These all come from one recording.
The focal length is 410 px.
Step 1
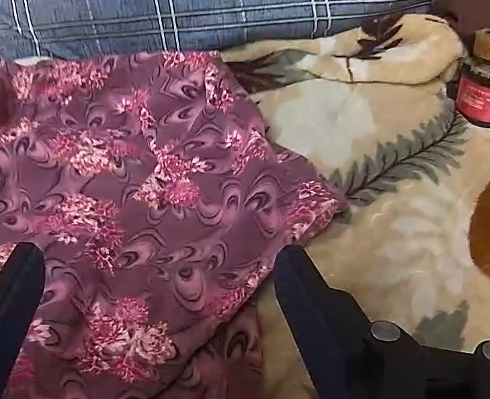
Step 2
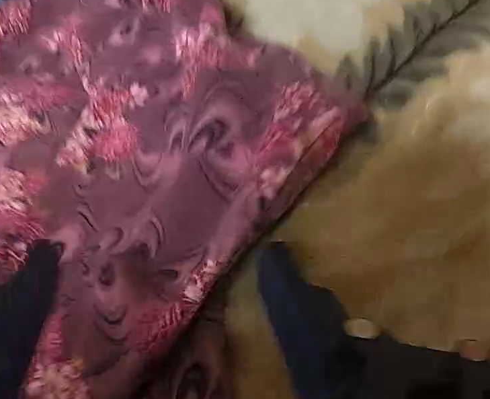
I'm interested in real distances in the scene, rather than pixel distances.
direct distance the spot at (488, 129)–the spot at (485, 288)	4.6 centimetres
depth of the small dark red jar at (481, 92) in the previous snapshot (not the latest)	34.7 centimetres
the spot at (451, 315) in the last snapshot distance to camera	9.6 centimetres
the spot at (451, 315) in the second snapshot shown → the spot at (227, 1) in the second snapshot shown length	17.0 centimetres
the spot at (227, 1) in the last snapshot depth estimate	18.9 centimetres
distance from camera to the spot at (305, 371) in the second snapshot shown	8.3 centimetres
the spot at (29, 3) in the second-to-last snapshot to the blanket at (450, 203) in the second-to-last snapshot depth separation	5.9 centimetres
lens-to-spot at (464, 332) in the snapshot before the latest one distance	23.1 centimetres
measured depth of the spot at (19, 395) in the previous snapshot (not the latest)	15.8 centimetres
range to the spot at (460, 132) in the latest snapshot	11.1 centimetres
